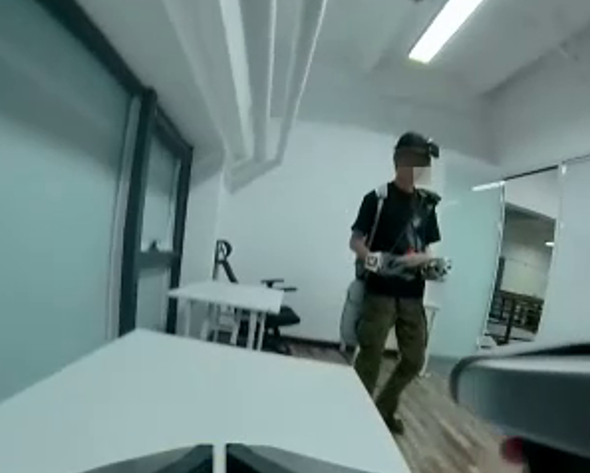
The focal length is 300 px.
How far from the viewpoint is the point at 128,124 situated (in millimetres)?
1236

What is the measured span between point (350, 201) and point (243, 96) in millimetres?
1673

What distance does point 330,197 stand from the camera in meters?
3.165

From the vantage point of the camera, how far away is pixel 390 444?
39.1 cm

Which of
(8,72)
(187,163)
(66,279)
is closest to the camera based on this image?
(8,72)

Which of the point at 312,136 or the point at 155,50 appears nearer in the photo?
the point at 155,50

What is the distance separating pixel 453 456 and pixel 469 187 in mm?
2842

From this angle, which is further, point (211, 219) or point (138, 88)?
point (211, 219)

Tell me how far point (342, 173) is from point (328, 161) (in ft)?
0.603

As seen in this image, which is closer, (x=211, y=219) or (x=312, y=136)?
(x=211, y=219)

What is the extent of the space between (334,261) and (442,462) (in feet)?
6.848

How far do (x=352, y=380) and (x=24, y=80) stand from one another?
112.9 centimetres

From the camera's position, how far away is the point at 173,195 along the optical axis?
2.037 m

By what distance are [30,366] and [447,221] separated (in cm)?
374.0

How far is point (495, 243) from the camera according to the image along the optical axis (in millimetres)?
3452

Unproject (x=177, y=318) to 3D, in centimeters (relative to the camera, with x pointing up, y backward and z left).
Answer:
(-62.0, -211.1, 89.0)

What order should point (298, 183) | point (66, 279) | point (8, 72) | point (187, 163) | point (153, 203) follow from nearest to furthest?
point (8, 72) → point (66, 279) → point (153, 203) → point (187, 163) → point (298, 183)

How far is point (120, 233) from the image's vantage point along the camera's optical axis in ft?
4.017

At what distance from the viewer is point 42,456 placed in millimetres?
187

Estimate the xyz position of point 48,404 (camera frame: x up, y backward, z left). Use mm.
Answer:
(-218, -271, 326)

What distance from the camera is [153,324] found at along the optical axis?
1817 millimetres

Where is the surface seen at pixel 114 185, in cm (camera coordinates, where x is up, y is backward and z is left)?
(25.5, -117.8, 77.3)

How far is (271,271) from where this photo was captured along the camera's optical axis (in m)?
3.076
